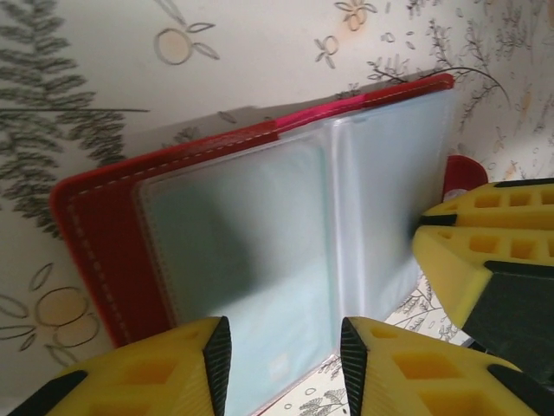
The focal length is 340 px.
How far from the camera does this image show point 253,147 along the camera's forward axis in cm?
9.6

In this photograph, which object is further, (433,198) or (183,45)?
(433,198)

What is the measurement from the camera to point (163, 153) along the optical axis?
0.271ft

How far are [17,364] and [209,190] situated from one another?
0.194 ft

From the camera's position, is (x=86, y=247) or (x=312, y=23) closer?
(x=86, y=247)

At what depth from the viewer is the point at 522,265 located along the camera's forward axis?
0.112 metres

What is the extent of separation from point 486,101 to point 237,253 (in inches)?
6.66

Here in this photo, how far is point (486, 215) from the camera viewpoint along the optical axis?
140mm

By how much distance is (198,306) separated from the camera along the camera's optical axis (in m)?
0.097

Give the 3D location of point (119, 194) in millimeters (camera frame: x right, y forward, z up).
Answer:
(-37, 78, 3)

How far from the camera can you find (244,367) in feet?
0.367

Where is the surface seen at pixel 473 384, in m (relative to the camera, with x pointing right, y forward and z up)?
(0.033, 0.057, -0.030)

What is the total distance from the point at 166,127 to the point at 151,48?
1.8 cm

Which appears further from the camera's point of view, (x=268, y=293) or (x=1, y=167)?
(x=268, y=293)

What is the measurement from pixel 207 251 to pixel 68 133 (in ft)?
0.143

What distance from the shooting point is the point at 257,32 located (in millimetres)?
91

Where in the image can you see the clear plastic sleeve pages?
[260,243]

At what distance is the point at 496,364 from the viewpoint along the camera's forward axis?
0.063 m
